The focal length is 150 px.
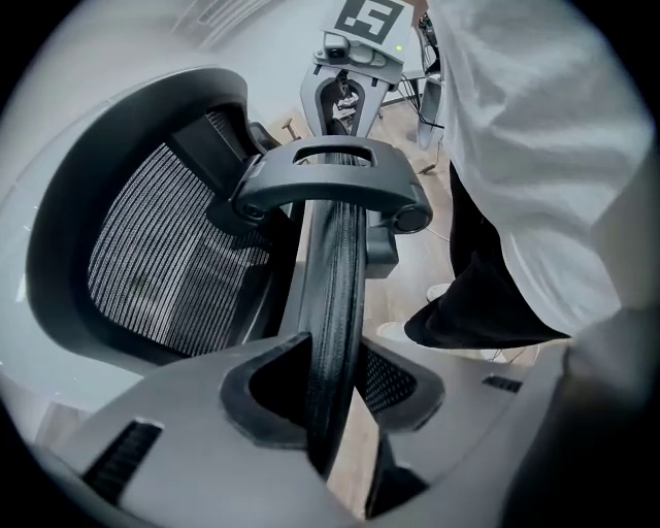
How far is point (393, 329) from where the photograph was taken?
756 millimetres

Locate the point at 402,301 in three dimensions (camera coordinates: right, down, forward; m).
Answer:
(0.415, 0.225, 0.841)

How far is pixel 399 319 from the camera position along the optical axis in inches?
31.65

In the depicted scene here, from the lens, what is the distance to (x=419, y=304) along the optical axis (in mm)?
792

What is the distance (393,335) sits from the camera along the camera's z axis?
0.739m

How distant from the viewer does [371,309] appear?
2.917 feet

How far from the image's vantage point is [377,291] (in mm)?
923

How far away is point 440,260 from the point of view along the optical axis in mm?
847

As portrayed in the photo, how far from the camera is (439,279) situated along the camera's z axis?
31.61 inches

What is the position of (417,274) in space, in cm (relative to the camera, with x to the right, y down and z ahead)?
(52.1, 7.3, 87.2)

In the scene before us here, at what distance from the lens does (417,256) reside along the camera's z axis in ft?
3.010

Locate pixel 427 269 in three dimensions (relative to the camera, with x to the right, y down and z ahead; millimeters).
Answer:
(586, 42, 858)
